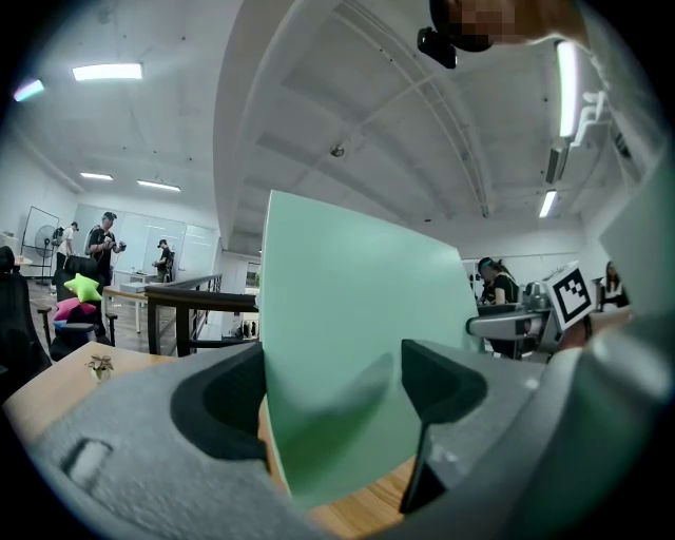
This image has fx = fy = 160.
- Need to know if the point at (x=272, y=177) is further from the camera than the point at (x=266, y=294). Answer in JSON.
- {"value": true}
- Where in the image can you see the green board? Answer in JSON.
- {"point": [348, 349]}
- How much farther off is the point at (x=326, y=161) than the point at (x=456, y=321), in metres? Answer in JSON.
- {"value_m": 2.92}
